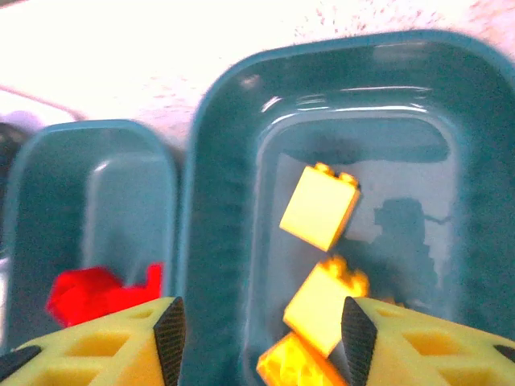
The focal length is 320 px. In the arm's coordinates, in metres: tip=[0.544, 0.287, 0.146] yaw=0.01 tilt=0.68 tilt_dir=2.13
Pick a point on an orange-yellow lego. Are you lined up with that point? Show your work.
Orange-yellow lego: pixel (324, 199)
Spot straight below the gripper: (327, 272)
Error right in the image ~ -0.001 m
Error up in the image ~ 0.042 m
Image right, in the arm's axes = (cos(yaw), sin(yaw)) = (cos(0.01), sin(0.01)) = (1.000, 0.010)
Image up, in the arm's axes = (-sin(yaw), cos(yaw)) = (-0.010, 1.000)
Move = error right * image right + error up * image up = -0.001 * (1.000, 0.010) + 0.042 * (-0.010, 1.000) = (-0.001, 0.042) m
New position = tip + move = (0.544, 0.287) + (-0.001, 0.042) = (0.543, 0.329) m
Distance to move = sqrt((-0.001)**2 + 0.042**2) = 0.042 m
Lined up (within 0.02 m)? 0.042 >= 0.02, so no
